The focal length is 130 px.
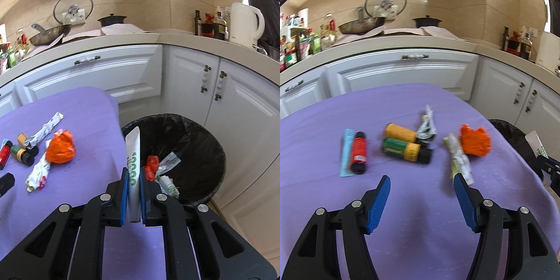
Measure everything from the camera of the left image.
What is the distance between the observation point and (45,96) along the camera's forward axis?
1.617 ft

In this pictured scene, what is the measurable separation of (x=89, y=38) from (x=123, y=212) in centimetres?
71.6

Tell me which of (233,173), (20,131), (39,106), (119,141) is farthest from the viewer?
(233,173)

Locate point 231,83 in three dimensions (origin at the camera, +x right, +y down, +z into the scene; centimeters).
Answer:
(31.4, -19.1, 34.3)

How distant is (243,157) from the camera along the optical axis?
14.93 inches

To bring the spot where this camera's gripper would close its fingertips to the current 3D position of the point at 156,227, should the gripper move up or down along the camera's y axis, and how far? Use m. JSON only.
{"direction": "down", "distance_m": 0.048}

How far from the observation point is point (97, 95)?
1.085ft

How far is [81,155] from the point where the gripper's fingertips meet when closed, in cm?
9.4

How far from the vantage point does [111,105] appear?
0.966 feet

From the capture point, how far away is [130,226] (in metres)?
0.107

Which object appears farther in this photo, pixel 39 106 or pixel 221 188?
pixel 221 188

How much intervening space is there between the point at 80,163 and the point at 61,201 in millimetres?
61

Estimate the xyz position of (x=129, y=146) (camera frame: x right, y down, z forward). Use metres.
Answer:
(-0.011, 0.007, 0.134)

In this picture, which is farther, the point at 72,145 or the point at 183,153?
the point at 183,153

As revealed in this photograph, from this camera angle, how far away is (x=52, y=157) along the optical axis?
145mm

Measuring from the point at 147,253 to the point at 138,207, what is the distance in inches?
1.92

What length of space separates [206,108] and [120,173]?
498 millimetres

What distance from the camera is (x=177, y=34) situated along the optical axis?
1.428ft

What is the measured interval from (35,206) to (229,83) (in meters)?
0.574

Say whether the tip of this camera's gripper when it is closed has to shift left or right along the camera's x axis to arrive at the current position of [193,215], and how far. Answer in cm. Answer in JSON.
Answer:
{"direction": "right", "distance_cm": 3.7}

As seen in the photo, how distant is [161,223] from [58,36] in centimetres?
93.4

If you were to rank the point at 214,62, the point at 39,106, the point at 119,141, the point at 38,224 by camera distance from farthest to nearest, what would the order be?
the point at 214,62
the point at 39,106
the point at 119,141
the point at 38,224

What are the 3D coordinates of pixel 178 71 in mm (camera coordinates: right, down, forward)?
(196, -340, 580)

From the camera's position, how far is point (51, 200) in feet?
0.409

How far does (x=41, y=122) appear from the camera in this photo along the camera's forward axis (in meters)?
0.249

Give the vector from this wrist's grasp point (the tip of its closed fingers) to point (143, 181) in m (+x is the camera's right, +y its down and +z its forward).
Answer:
(0.007, -0.004, -0.031)

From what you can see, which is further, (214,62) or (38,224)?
(214,62)
